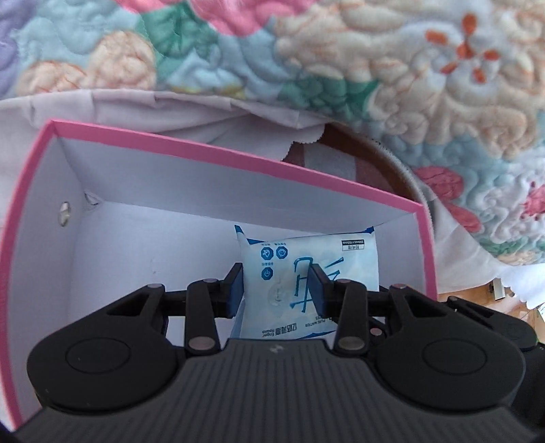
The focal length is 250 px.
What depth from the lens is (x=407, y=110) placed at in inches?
5.10

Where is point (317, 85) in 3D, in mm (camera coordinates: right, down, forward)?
(25, -73, 135)

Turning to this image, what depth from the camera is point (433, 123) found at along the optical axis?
128 millimetres

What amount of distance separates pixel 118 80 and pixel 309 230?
8.19 inches

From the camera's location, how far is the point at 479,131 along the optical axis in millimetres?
112

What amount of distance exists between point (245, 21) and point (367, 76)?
0.229ft

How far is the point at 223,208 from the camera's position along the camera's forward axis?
205mm

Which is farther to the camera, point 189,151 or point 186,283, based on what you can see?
point 186,283

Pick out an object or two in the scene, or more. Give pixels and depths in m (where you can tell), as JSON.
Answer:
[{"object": "pink-rimmed white box", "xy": [238, 163], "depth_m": 0.143}, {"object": "light blue wet-wipe pack", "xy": [308, 272]}, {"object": "white sheet", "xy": [170, 112], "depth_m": 0.164}, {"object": "flowered quilt", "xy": [374, 68], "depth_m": 0.109}]

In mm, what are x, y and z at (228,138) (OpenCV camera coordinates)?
(-41, -64, 218)

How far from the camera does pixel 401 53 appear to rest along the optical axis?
0.094 m

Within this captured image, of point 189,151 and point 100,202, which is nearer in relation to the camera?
point 189,151

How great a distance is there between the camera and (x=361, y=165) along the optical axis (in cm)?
22.2

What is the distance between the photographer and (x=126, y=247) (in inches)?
7.50

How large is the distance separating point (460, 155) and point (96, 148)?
234mm

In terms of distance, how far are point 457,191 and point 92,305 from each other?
1.040 feet

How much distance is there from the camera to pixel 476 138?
118 mm

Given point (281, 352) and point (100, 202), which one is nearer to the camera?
point (281, 352)
